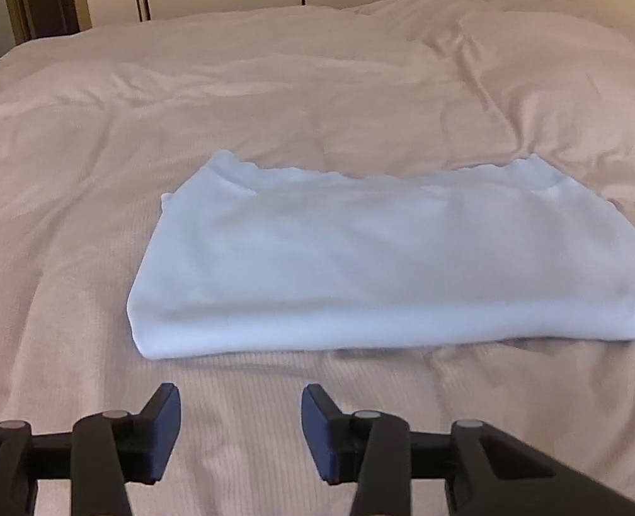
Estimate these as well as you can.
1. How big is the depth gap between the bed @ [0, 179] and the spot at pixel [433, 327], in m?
0.215 m
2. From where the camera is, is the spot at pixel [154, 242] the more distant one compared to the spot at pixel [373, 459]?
yes
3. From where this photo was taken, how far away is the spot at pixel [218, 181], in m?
0.450 m
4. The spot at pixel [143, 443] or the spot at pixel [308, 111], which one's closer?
the spot at pixel [143, 443]
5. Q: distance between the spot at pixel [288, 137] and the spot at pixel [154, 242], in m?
0.276 m
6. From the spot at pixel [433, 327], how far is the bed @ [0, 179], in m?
0.564 m
